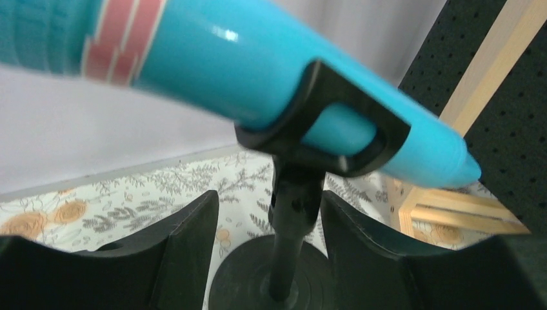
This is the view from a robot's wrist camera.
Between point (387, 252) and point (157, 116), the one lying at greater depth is point (157, 116).
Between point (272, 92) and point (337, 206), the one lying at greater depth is point (337, 206).
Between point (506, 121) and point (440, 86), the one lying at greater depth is point (440, 86).
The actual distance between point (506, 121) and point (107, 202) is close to 41.2cm.
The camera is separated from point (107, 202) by 29.2cm.
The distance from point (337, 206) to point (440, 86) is 28.3cm.
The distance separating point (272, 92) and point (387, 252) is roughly 4.7cm.
